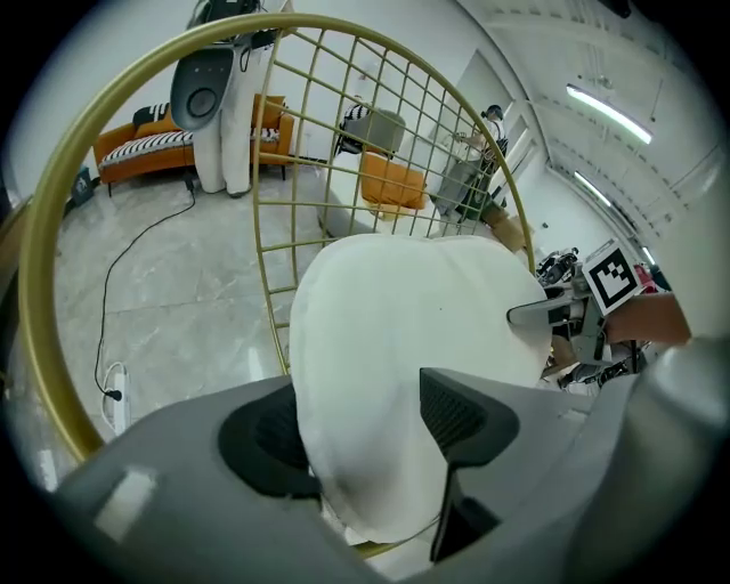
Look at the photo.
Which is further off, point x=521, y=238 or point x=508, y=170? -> point x=521, y=238
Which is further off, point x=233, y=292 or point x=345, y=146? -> point x=345, y=146
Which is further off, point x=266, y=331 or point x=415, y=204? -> point x=415, y=204
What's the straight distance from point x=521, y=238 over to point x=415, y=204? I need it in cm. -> 328.1
